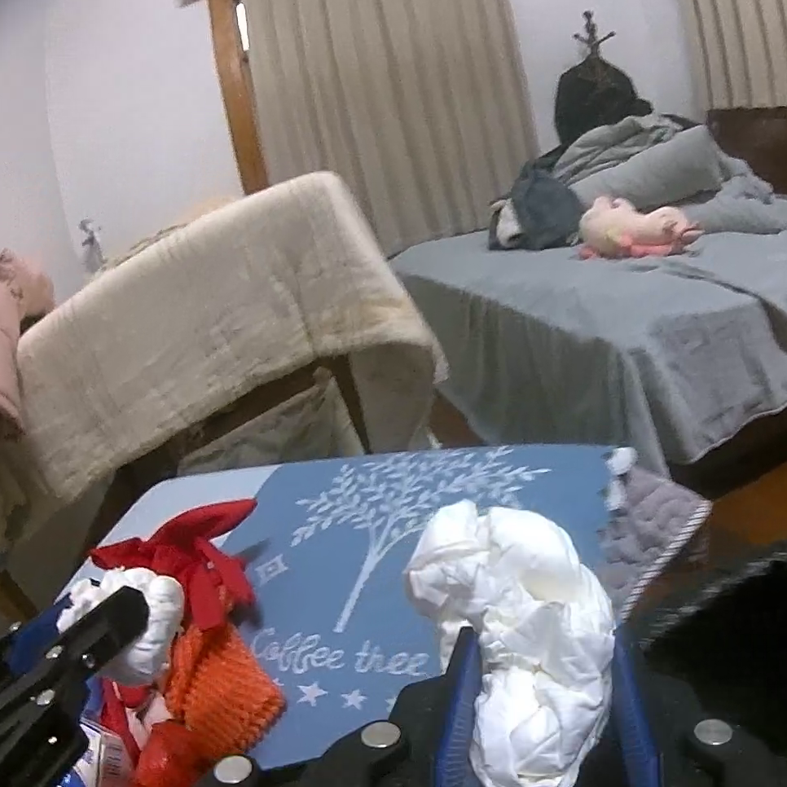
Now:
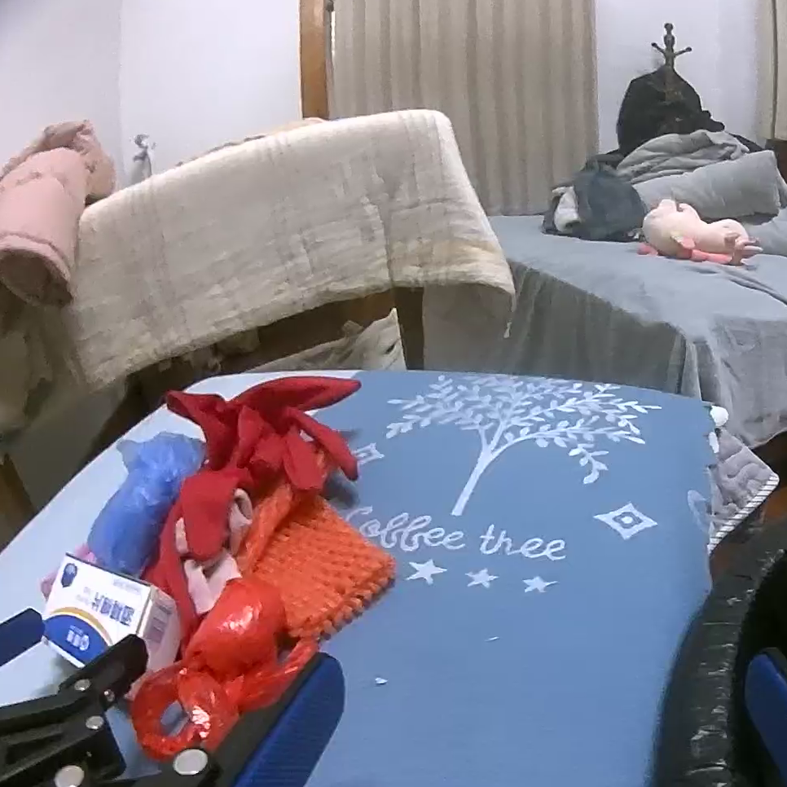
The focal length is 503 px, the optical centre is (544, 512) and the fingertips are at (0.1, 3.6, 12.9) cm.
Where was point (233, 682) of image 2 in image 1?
out of view
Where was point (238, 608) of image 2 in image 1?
[158, 751]
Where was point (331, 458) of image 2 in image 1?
[230, 590]
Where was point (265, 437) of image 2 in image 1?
[178, 576]
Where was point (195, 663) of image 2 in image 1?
out of view
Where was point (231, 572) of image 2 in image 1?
[160, 711]
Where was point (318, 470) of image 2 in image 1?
[221, 604]
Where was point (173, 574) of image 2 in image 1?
[117, 719]
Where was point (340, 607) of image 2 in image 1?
[243, 735]
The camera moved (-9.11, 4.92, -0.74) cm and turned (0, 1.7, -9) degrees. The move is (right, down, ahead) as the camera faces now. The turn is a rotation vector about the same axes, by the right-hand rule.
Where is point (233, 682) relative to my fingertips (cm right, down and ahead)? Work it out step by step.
In image 1: out of view, so can't triangulate
Depth by eye ≈ 17.1 cm
Right of the camera ≈ -13.0 cm
Down from the camera ≈ 7.1 cm
Offset = (right, down, depth) - fingertips = (-13.0, 7.1, 17.1) - (0.1, 3.6, 12.9) = (-13.1, 3.5, 4.2) cm
Between the fingers? no
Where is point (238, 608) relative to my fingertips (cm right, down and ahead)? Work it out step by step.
In image 1: (158, 751)
Lens distortion: too large to triangulate
Depth by eye ≈ 17.7 cm
Right of the camera ≈ -12.7 cm
Down from the camera ≈ 4.0 cm
Offset = (right, down, depth) - fingertips = (-12.7, 4.0, 17.7) - (0.1, 3.6, 12.9) = (-12.8, 0.4, 4.8) cm
Between the fingers? no
